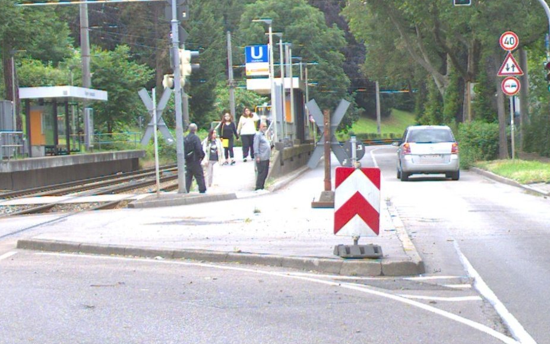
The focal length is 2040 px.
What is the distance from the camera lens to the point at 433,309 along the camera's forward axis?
17.4 metres

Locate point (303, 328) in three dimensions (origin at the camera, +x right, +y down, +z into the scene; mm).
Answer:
(216, 1196, 15644)

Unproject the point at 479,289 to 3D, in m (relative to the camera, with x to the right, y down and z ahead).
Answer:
(1.99, 1.14, 19.79)

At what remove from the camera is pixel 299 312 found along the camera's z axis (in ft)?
56.4

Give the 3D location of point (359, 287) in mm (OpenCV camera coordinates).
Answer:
(812, 1106, 19577)

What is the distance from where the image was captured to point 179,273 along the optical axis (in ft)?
70.2

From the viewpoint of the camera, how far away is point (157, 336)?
15.1 metres

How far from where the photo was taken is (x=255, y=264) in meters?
22.5

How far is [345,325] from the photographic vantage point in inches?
630

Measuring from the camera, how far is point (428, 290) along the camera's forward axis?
19426 millimetres

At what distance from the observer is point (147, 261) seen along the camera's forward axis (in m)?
23.6

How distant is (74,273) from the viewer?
21.8 meters
